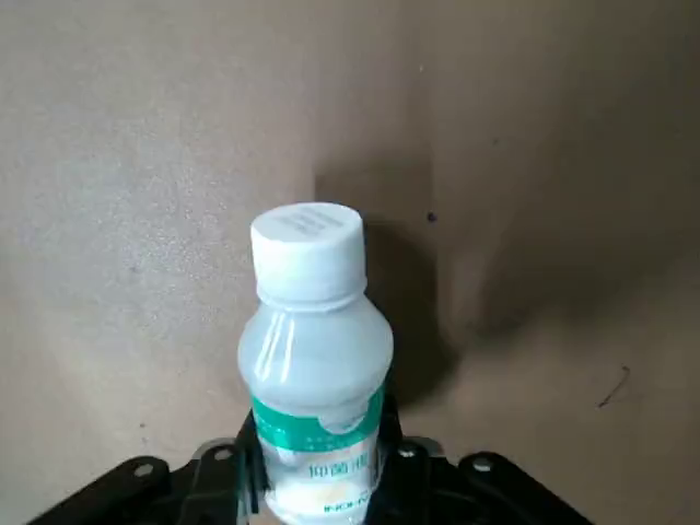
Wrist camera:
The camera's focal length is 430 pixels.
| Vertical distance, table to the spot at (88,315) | 0mm. |
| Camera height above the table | 123mm. |
